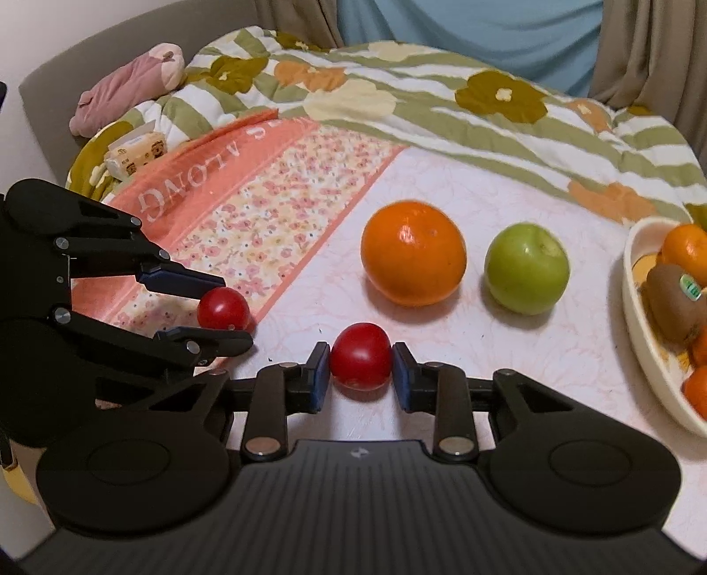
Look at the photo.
Camera-to-point at 284,463 range? I need it in cm. -> Approx. 5.2 cm.
Under 20 cm from the camera, the point at 429,423? Reply YES or NO. -> YES.
What's the front-to-back distance from the point at 89,323 to the point at 233,127, relative to the camera? I need it in cm. -> Approx. 22.5 cm.
What's the depth of the point at 202,298 in this frame? I need it in cm. -> Approx. 17.5 cm.
If you stretched a string from the point at 89,323 straight to the point at 379,156, how long would it be? I need it in cm. -> Approx. 27.4 cm.
